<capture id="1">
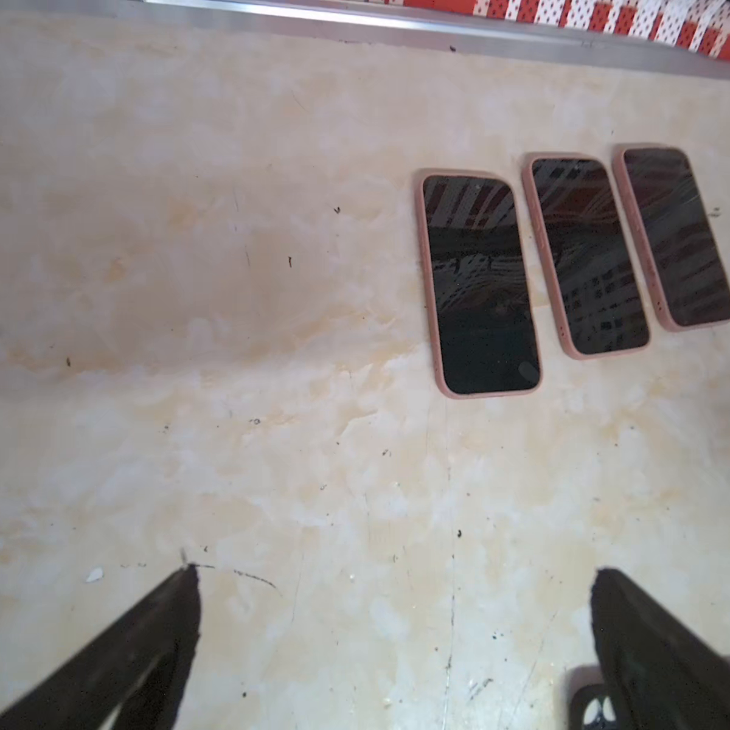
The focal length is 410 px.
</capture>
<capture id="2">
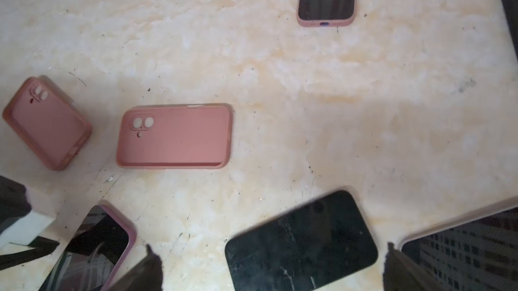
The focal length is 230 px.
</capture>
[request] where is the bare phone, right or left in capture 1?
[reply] right
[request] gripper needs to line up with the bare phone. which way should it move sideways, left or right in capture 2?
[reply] left
